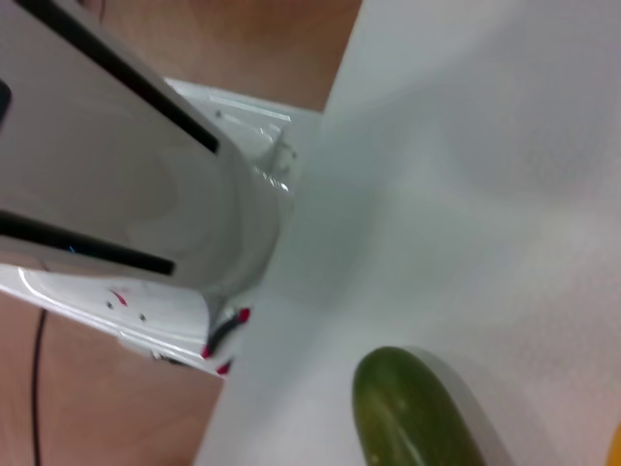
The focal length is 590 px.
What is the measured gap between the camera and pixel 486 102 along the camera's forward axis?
0.27 m

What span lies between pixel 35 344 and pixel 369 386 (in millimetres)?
1107

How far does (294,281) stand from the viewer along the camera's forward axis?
0.28 meters

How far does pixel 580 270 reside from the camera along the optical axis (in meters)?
0.25

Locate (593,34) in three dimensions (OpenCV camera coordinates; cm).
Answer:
(12.4, -9.0, 26.7)

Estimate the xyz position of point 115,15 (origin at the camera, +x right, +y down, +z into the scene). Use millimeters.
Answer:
(-438, -479, 1293)

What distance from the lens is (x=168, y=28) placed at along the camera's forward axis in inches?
49.68

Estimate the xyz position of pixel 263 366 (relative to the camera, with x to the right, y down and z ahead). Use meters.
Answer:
(-0.025, 0.061, 0.272)

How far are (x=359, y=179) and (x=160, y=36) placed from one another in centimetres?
111.9

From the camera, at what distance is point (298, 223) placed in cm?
28.0

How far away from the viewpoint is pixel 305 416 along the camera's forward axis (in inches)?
10.42

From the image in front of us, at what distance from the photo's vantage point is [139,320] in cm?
84.1

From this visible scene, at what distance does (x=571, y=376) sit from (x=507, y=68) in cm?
13.9

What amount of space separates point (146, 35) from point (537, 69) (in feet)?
3.80

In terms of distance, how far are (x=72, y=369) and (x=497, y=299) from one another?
3.502 feet

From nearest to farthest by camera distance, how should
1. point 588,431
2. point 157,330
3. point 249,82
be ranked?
point 588,431 < point 157,330 < point 249,82

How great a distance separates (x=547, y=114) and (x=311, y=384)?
161mm

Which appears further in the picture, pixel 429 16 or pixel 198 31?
pixel 198 31

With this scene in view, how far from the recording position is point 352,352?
26.5cm

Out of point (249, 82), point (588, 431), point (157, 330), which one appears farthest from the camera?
point (249, 82)

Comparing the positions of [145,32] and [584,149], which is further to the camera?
[145,32]

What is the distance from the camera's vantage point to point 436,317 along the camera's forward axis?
26.0 cm
